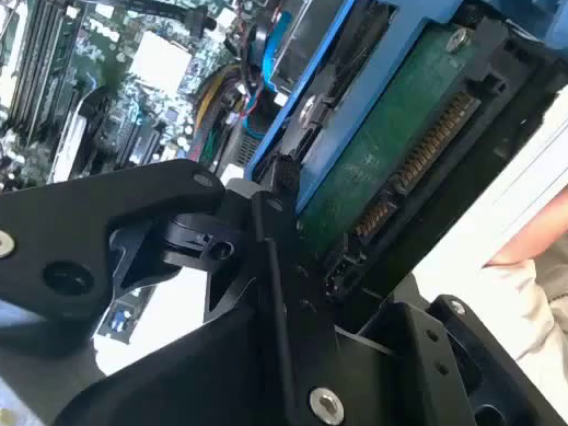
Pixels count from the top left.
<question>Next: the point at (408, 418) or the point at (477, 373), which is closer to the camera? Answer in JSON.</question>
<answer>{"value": "point at (408, 418)"}</answer>
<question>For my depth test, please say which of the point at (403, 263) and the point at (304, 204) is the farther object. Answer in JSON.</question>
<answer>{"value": "point at (304, 204)"}</answer>
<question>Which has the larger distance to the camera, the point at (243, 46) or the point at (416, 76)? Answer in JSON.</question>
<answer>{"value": "point at (243, 46)"}</answer>
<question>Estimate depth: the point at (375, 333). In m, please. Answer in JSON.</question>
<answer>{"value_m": 0.104}</answer>
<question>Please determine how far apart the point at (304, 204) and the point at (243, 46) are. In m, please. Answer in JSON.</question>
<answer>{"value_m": 0.243}</answer>
